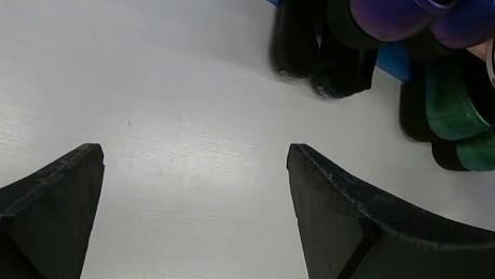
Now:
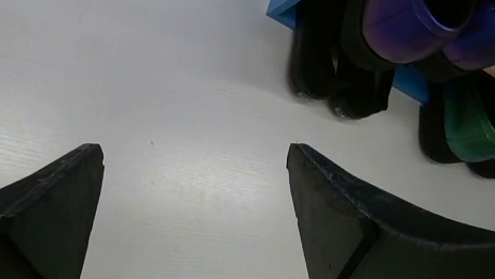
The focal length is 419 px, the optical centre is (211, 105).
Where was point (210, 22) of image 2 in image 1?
out of view
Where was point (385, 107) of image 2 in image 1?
[369, 86]
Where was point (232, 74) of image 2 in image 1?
[212, 51]
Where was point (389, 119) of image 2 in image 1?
[371, 97]
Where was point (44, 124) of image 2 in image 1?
[12, 104]
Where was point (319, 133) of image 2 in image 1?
[301, 112]
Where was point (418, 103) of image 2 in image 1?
[399, 81]
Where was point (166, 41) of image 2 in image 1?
[144, 16]
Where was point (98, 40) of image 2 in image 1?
[70, 14]
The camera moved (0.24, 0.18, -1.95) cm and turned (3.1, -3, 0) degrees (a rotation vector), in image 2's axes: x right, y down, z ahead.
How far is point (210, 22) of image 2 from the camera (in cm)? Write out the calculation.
Match in image 1: out of view, so can't triangulate
Depth by eye ≈ 52.0 cm
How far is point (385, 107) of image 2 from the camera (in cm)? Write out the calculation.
Match in image 1: (369, 86)
Lens distortion: small
Corrected for the turn = (369, 86) rotated by (-3.1, 3, 0) degrees = (394, 109)
Parallax in x = 394 − 385 = 9 px, too small to triangulate
Depth by eye ≈ 50.8 cm
